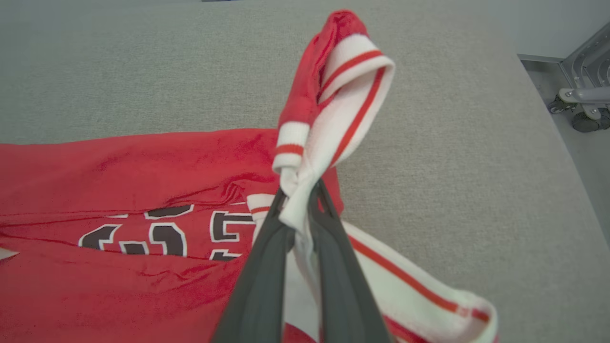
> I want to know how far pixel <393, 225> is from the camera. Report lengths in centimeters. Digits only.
18.0
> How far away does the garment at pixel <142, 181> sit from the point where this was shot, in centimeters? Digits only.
17.8
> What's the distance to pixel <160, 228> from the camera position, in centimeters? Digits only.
16.5
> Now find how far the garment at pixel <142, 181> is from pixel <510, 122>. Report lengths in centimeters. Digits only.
33.3
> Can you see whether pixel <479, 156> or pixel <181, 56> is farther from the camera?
pixel <181, 56>
